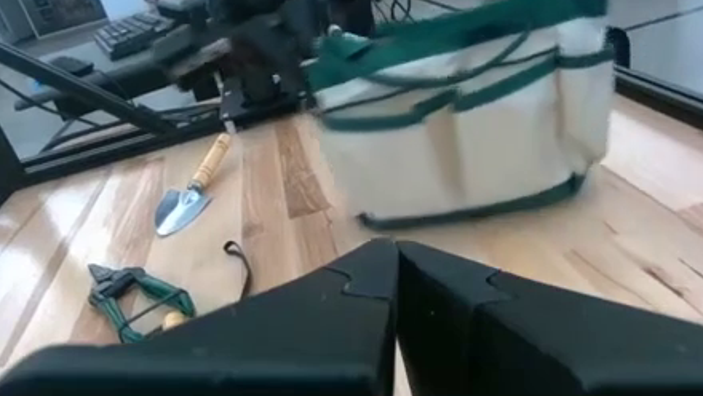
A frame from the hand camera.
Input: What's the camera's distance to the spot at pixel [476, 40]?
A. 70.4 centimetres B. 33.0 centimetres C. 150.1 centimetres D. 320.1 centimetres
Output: B. 33.0 centimetres
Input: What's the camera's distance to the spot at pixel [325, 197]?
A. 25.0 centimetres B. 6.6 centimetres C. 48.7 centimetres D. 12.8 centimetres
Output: C. 48.7 centimetres
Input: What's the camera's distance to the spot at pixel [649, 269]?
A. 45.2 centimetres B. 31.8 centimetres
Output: B. 31.8 centimetres
